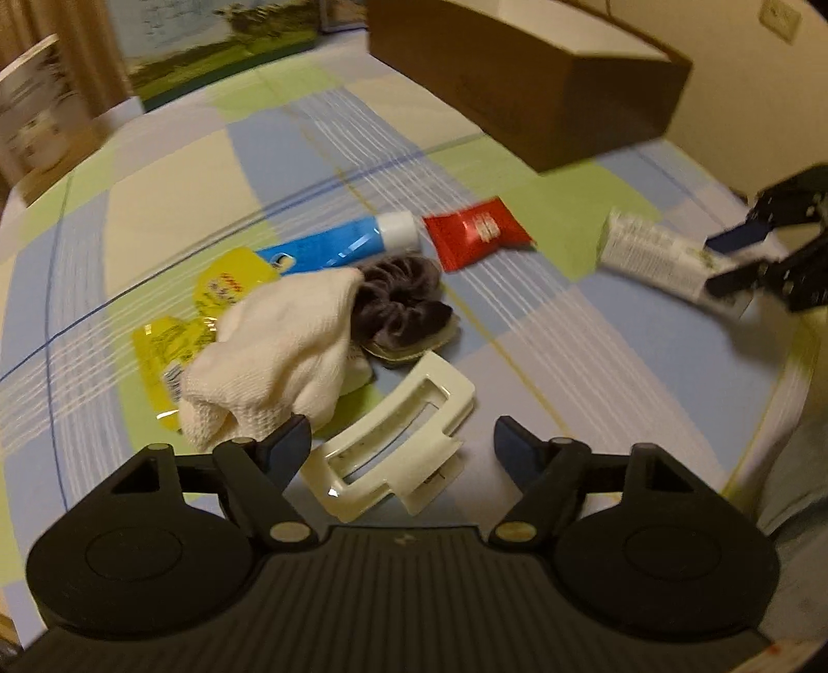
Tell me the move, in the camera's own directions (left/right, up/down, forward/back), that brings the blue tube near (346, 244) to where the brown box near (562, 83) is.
150 mm right, 127 mm up and 8 mm back
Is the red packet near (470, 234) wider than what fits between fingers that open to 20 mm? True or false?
true
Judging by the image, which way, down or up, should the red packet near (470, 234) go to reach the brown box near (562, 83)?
up
